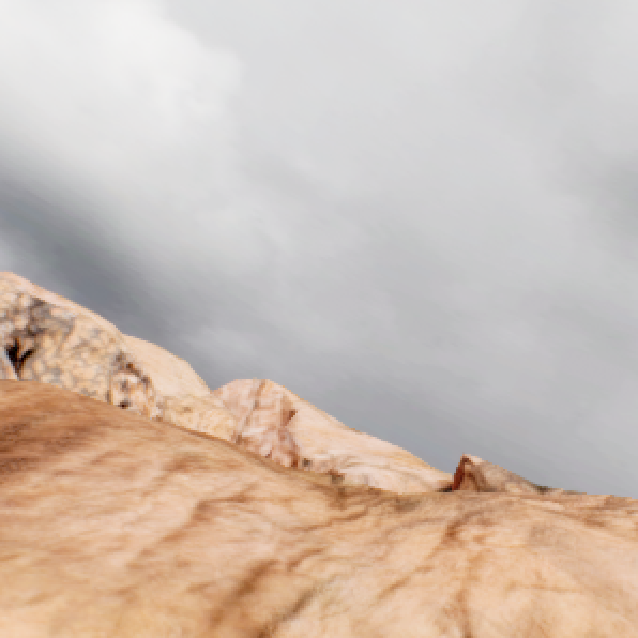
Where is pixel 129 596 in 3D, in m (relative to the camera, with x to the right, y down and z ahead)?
(-1.07, 1.64, 4.13)

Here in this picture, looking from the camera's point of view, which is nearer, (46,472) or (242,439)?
(46,472)

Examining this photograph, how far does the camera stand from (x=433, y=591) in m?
5.36

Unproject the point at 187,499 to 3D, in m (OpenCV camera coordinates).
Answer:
(-1.05, 1.55, 5.93)

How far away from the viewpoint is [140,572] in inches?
174

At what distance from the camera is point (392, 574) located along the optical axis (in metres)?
5.63

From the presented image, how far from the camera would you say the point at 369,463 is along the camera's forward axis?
42.1m

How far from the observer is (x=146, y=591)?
424 cm

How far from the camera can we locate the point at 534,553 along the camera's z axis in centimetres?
594

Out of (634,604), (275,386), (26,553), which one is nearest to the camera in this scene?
(26,553)

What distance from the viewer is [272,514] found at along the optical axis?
6.38 metres

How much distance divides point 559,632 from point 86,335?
36747 millimetres

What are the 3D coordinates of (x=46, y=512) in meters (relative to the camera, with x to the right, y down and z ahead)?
(-1.83, 1.37, 5.01)

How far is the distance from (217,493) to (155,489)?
24.5 inches

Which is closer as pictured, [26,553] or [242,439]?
[26,553]

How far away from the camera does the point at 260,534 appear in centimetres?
585

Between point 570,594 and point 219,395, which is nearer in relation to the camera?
point 570,594

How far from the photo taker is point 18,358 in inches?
1411

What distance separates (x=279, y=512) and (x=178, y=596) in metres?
2.26

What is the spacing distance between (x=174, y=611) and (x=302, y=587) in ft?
4.51

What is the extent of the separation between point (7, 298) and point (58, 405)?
31.8 m

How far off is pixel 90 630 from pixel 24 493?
67.3 inches

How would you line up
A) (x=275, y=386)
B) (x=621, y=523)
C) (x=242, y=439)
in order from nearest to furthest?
(x=621, y=523), (x=242, y=439), (x=275, y=386)
